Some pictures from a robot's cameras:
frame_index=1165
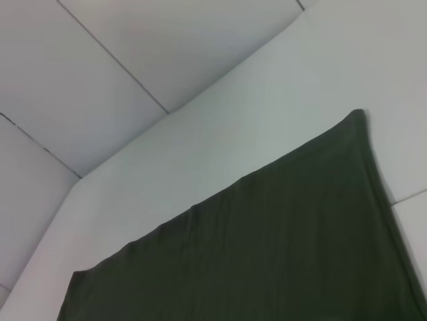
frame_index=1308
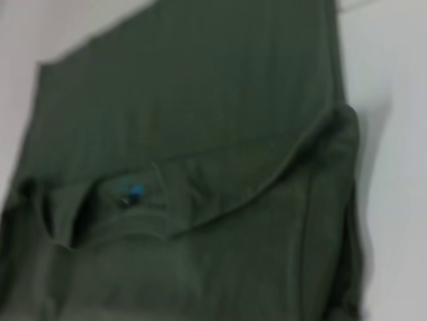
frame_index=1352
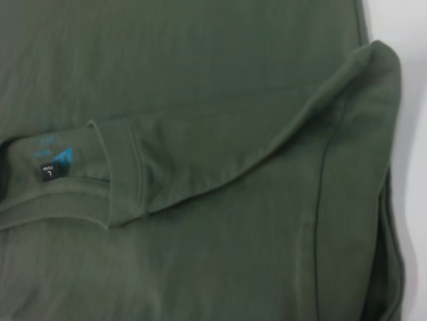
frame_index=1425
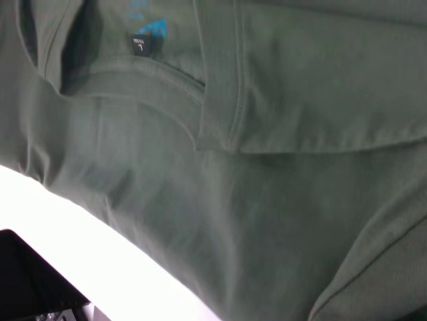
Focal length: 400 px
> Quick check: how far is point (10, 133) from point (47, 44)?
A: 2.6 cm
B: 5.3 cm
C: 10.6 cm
C
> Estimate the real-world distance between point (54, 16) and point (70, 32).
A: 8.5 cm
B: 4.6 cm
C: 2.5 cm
C
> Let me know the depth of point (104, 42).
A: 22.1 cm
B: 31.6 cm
B
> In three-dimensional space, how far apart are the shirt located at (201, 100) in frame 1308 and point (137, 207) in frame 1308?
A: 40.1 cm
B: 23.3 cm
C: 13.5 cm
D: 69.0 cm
C
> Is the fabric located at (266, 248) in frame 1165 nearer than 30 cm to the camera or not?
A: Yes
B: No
B
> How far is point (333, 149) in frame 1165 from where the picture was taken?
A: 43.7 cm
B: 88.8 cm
A
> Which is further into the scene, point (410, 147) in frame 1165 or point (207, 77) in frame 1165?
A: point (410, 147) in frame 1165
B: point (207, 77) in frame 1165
B
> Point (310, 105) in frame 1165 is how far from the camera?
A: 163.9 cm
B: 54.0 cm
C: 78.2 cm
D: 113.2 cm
B
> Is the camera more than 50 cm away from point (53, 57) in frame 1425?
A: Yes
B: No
B
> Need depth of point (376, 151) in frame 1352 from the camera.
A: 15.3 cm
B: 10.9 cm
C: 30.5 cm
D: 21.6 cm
D
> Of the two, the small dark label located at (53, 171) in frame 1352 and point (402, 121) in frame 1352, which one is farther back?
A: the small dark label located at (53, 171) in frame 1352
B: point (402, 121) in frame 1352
A
